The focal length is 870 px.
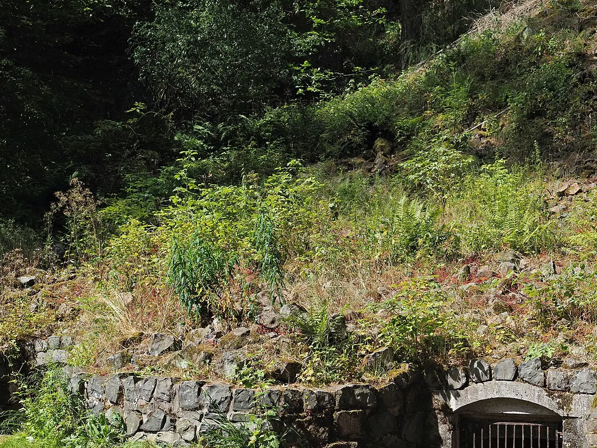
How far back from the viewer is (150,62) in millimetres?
15424

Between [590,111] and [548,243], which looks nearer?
[548,243]

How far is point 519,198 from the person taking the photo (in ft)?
31.3

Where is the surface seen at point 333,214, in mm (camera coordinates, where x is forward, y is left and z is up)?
(10672, -432, 124)

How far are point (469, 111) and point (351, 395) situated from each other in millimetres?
6834

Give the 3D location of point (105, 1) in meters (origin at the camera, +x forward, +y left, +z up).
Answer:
(16.85, 3.68, 4.27)

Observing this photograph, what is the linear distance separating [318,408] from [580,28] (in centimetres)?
878

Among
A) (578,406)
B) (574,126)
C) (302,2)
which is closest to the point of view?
(578,406)

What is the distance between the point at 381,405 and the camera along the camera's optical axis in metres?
7.06

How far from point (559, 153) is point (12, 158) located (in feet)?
26.9

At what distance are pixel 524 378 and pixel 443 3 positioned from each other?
38.4ft

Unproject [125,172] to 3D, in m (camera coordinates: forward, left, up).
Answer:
(13.96, 2.70, 0.83)

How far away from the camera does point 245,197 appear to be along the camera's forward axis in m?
9.84

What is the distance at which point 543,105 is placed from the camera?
39.6 ft

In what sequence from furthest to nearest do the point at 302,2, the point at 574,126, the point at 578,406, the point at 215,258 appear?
1. the point at 302,2
2. the point at 574,126
3. the point at 215,258
4. the point at 578,406

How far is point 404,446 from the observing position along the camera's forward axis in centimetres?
718

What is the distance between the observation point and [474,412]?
7.18 meters

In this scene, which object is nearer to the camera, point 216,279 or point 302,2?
point 216,279

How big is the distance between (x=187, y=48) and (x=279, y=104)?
70.5 inches

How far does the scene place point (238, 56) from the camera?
14.4 metres

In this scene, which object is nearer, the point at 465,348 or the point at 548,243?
the point at 465,348

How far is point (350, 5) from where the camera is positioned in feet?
55.8

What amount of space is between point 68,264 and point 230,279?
3.68 meters
